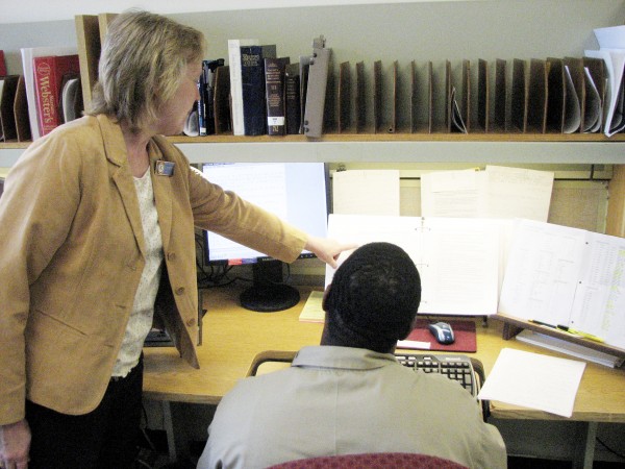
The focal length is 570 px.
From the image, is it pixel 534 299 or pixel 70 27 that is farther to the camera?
pixel 70 27

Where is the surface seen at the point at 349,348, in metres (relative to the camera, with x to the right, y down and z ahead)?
(0.06, 0.19, 0.96)

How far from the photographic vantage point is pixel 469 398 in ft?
3.26

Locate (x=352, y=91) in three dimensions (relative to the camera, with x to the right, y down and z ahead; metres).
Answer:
(0.12, -0.44, 1.75)

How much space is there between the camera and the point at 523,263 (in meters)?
1.67

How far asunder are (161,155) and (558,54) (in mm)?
1244

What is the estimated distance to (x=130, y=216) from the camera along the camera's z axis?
4.01 ft

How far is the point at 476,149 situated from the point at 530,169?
13.9 inches

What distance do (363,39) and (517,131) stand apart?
1.92ft

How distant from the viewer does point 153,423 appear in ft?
7.98

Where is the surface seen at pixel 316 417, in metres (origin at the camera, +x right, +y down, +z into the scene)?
(0.01, 0.28, 0.86)

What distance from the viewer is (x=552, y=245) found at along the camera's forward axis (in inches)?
64.6

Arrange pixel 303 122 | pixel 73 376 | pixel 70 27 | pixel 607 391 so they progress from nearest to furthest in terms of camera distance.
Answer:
pixel 73 376 → pixel 607 391 → pixel 303 122 → pixel 70 27

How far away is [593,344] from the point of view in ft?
4.96

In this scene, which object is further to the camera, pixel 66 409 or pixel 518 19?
pixel 518 19

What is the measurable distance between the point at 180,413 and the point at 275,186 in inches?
36.1

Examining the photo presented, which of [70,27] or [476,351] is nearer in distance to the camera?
[476,351]

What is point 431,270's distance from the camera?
1.77 meters

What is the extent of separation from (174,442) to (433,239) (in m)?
1.17

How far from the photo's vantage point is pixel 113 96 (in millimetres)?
1197

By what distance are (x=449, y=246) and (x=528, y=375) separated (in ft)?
1.51

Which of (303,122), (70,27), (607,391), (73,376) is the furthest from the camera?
(70,27)

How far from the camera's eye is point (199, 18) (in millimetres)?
1913
